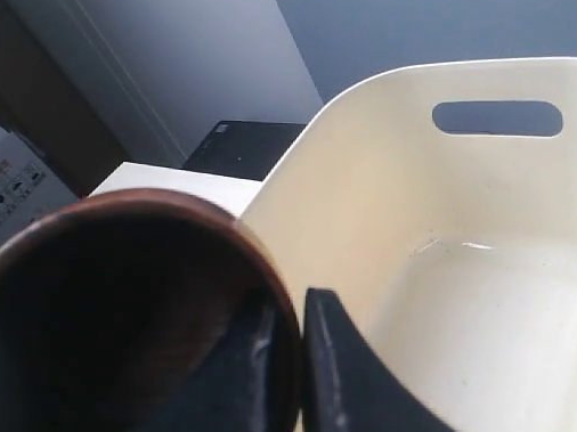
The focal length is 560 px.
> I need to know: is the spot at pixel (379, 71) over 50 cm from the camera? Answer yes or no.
Yes.
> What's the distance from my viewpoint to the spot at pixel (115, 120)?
170.8 cm.
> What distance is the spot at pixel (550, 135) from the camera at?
34.8 cm.
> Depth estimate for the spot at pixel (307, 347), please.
9.5 cm.
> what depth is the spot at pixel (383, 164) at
38.1 cm.
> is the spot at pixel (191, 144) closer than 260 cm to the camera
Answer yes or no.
Yes.
